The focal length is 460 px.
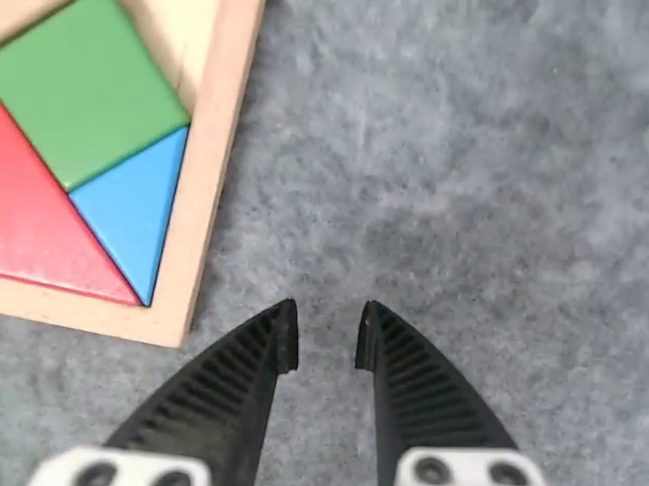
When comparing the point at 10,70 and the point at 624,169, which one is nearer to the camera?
the point at 10,70

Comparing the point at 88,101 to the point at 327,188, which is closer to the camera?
the point at 88,101

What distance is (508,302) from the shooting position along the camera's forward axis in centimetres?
14.2

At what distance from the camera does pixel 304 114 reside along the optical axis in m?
0.127

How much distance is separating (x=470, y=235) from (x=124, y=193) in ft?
0.317

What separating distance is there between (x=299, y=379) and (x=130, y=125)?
85mm

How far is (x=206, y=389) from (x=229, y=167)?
0.062 metres

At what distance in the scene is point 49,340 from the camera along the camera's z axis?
130mm

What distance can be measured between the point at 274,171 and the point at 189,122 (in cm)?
2.6

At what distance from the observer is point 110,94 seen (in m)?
0.111

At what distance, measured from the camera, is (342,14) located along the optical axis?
123mm

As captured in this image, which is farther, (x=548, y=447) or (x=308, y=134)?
(x=548, y=447)

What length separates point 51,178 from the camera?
0.375 ft

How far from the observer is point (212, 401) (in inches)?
3.52

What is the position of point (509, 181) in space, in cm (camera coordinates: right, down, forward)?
(5.2, -1.8, 13.5)

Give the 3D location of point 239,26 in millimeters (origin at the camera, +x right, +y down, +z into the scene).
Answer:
(-23, -53, 113)

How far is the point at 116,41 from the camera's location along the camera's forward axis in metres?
0.109

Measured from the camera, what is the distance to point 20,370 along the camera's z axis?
5.15 inches

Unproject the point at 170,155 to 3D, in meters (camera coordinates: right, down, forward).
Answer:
(-0.041, -0.022, 0.116)

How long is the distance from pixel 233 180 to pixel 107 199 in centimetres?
3.2

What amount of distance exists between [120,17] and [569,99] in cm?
12.2
